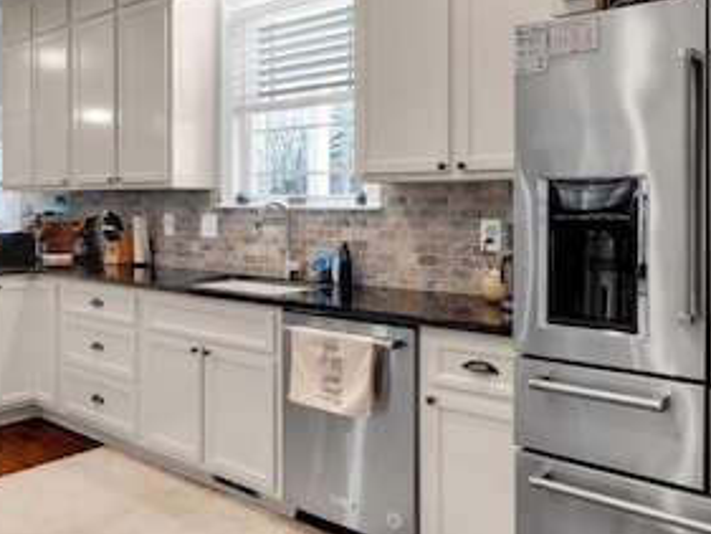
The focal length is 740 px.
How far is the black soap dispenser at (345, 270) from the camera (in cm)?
331.8
